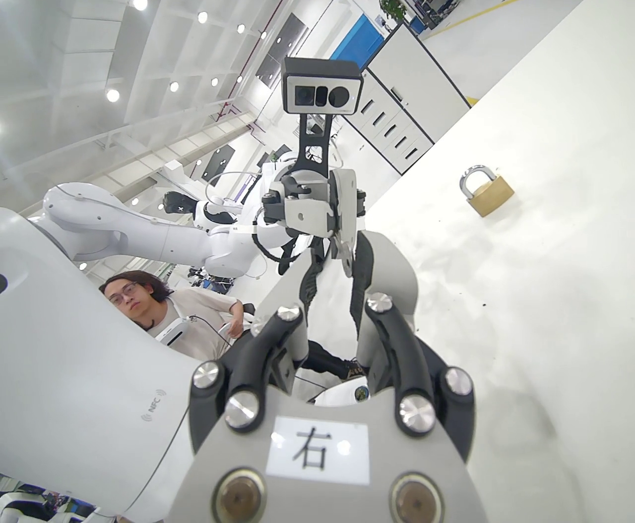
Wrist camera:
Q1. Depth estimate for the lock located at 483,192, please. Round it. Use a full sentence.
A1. The estimated depth of the lock located at 483,192 from the camera is 0.27 m.

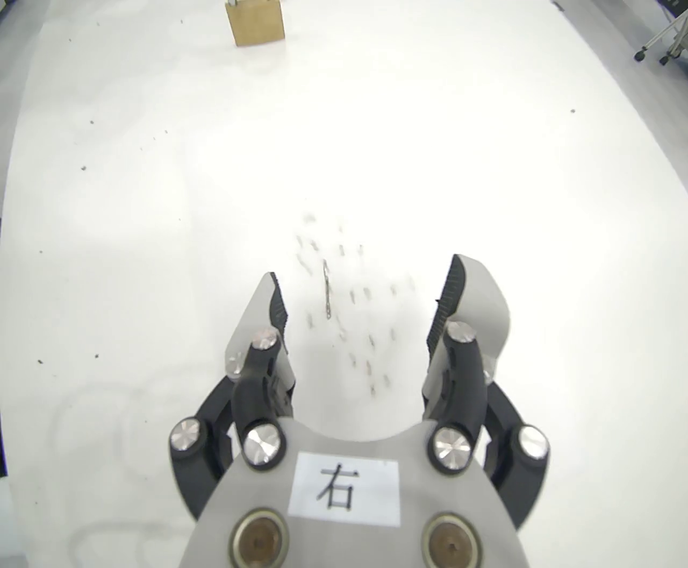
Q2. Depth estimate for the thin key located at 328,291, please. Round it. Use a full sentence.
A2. The estimated depth of the thin key located at 328,291 from the camera is 0.16 m.

